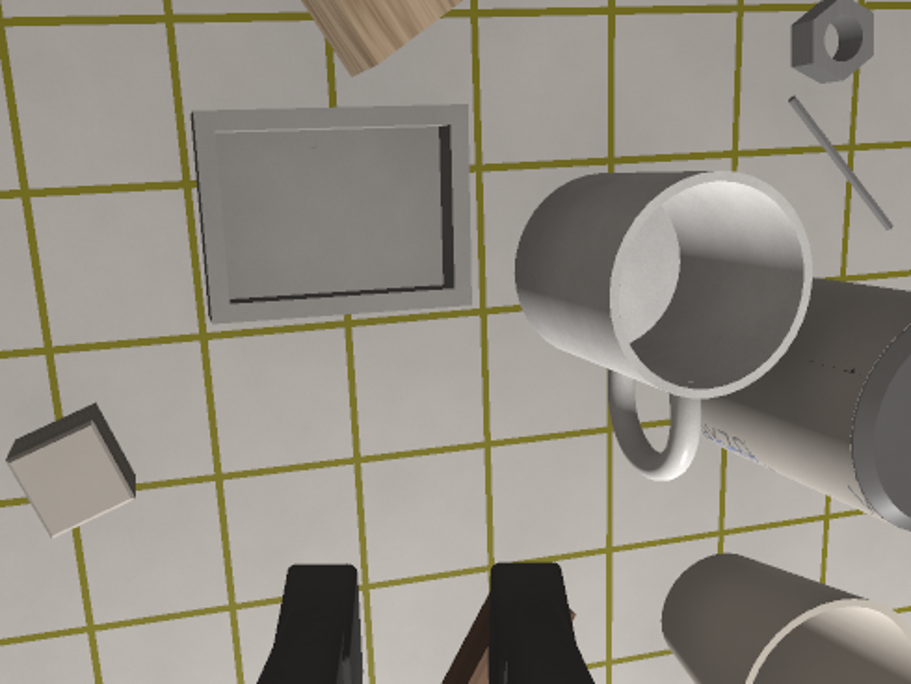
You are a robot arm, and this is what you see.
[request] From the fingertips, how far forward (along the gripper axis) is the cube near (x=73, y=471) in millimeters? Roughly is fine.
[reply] 189
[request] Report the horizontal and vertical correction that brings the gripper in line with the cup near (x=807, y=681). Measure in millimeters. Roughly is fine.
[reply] right by 161 and down by 219
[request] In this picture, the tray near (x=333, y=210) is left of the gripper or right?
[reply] left
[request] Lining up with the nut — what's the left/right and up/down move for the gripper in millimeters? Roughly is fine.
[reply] right by 162 and up by 15
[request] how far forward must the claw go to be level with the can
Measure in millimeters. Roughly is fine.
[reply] 182
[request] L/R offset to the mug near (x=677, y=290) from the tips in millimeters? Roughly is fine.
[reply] right by 100
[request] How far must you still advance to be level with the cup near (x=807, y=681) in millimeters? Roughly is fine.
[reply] 226
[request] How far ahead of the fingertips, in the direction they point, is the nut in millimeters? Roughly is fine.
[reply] 320
